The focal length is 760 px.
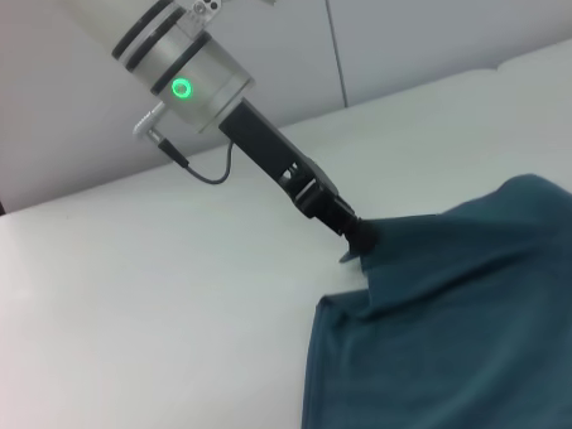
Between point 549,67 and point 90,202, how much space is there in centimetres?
51.4

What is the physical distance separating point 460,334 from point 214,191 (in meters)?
0.334

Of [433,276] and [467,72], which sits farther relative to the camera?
[467,72]

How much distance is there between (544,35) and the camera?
87.2cm

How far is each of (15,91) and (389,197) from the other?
38.7 centimetres

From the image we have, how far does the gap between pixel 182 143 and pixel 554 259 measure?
44.7 cm

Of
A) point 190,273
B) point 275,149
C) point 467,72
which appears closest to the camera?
point 275,149

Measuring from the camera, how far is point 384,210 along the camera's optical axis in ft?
2.128

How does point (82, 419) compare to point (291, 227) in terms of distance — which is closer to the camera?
point (82, 419)

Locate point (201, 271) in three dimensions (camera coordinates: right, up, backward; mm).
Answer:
(-69, -47, -632)

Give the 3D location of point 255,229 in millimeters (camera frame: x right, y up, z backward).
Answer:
(-26, -13, -671)

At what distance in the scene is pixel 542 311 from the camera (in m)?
0.489

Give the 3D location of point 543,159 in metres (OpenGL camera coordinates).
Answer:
(0.226, 0.048, -0.661)

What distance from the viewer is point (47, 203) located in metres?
0.817

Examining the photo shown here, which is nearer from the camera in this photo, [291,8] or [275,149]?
[275,149]

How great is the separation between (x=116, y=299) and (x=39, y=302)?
7.2 cm

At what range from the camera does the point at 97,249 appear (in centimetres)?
70.5

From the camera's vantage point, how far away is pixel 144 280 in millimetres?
640

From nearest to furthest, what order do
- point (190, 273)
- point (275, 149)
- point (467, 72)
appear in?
point (275, 149), point (190, 273), point (467, 72)

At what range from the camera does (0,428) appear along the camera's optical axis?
0.523 metres

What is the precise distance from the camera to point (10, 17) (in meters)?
0.734

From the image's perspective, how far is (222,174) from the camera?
0.782 metres

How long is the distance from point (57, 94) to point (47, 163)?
78mm
